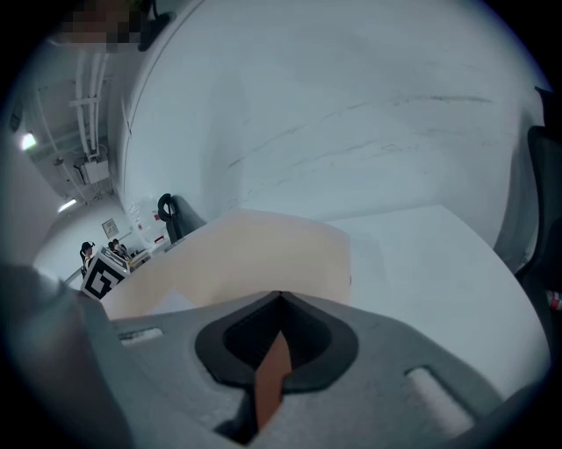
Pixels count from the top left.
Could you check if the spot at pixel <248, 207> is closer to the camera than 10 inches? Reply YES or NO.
NO
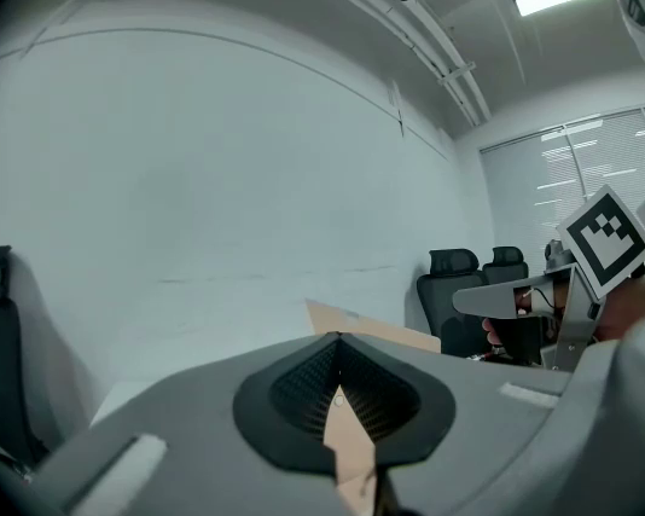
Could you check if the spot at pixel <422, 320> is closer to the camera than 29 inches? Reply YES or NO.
NO
